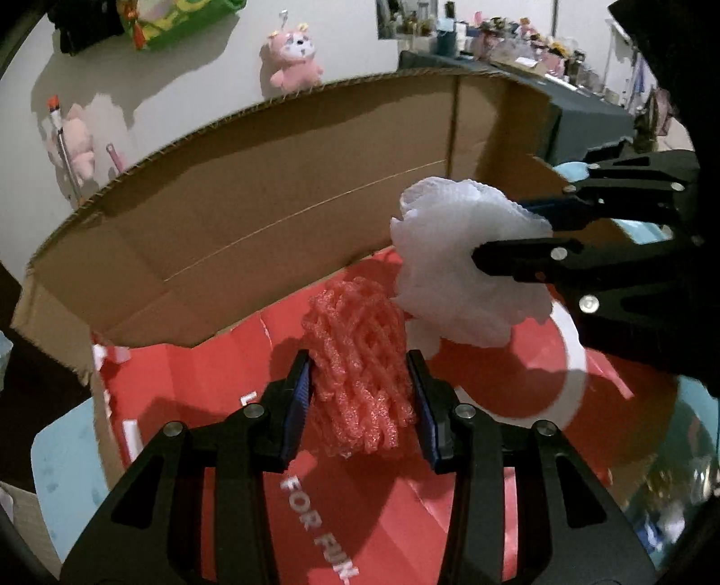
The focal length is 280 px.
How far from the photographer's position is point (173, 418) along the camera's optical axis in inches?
5.34

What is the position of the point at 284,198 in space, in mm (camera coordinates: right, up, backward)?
(-41, 50, -148)

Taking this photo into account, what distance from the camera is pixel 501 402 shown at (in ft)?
0.50

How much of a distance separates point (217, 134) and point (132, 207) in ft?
0.18

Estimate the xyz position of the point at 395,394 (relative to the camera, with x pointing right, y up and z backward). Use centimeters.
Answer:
(1.2, -3.5, -8.6)

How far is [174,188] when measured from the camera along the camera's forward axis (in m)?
0.11

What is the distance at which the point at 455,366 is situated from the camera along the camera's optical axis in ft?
0.56

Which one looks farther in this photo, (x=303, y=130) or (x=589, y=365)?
(x=589, y=365)

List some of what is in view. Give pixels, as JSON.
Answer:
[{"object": "crumpled white foam mesh sleeve", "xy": [468, 265]}, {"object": "pink foam mesh sleeve", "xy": [360, 364]}]

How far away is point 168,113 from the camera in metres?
0.57

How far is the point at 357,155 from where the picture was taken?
0.493 feet

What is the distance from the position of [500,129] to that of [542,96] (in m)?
0.05

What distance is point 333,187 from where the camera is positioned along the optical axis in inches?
6.28

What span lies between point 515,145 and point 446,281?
0.500ft

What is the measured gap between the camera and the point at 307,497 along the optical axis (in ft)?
0.42

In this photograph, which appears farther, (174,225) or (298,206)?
(298,206)

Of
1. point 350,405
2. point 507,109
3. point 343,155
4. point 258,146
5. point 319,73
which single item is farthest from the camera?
point 319,73

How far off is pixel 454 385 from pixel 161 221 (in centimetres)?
19.6
